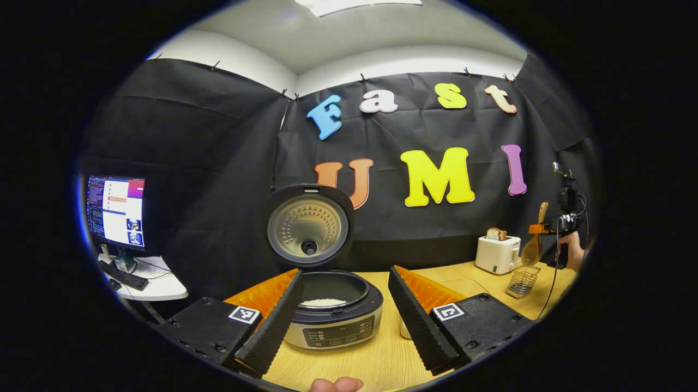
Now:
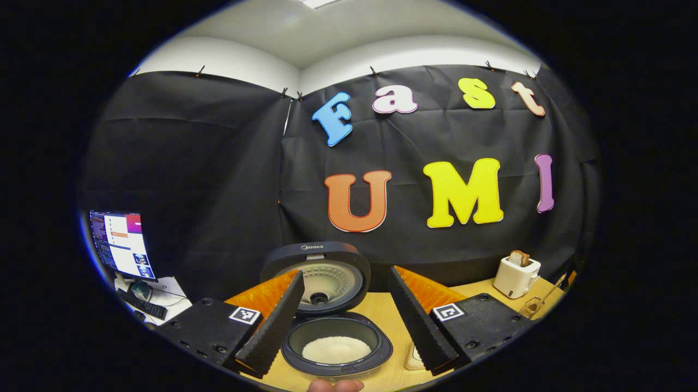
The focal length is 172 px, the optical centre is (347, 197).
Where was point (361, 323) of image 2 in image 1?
[348, 276]
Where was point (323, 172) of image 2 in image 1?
[314, 161]
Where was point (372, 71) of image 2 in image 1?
[361, 77]
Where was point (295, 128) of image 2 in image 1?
[291, 124]
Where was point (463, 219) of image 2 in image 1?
[437, 199]
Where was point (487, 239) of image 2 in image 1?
[461, 217]
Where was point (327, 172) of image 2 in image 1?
[317, 161]
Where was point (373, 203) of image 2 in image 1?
[357, 185]
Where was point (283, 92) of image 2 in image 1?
[283, 93]
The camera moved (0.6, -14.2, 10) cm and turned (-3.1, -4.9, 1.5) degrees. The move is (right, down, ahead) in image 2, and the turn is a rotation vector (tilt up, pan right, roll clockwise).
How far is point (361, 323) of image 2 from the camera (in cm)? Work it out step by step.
Same point in image 1: (348, 276)
Lens distortion: too large to triangulate
Depth ≈ 30.5 cm
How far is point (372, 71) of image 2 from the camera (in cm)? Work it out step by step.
Same point in image 1: (361, 77)
Lens distortion: too large to triangulate
Depth ≈ 77.5 cm
